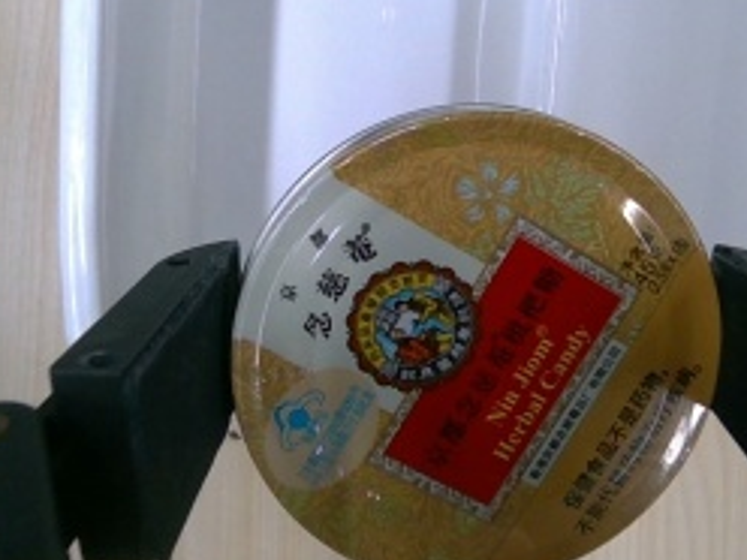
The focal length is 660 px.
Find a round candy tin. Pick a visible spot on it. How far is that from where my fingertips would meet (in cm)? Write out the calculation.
Where the fingertips would meet: at (457, 269), depth ≈ 11.2 cm
Round candy tin: at (480, 329), depth ≈ 8.5 cm
Ahead = object depth - fingertip depth = 8.5 - 11.2 = -2.7 cm
Right of the fingertips ≈ 0.1 cm
Down from the fingertips ≈ 0.6 cm
Straight-line distance = sqrt(ahead^2 + right^2 + down^2) = sqrt((-2.7)^2 + 0.1^2 + 0.6^2) = 2.8 cm
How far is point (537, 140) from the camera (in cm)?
8.1
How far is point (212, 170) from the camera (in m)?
0.262
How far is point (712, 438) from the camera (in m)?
0.337
